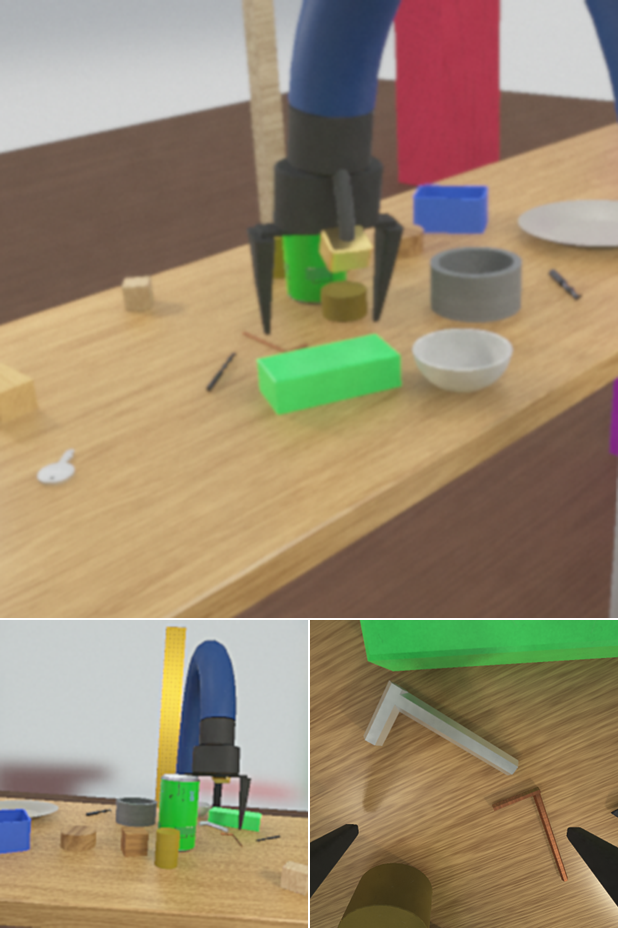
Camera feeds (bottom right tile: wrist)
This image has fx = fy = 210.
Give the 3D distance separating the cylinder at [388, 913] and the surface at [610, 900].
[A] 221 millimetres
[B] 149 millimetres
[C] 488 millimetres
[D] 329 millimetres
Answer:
[B]
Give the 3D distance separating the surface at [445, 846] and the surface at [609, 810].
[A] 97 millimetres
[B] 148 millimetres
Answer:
[A]
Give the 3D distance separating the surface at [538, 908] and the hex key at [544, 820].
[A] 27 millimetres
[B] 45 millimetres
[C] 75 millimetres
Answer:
[C]
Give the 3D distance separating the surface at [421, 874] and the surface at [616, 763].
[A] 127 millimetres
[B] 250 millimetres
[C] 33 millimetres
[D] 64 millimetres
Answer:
[A]
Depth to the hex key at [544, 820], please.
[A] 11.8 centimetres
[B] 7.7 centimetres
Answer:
[A]
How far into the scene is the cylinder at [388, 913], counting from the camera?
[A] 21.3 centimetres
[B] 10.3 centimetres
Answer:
[B]
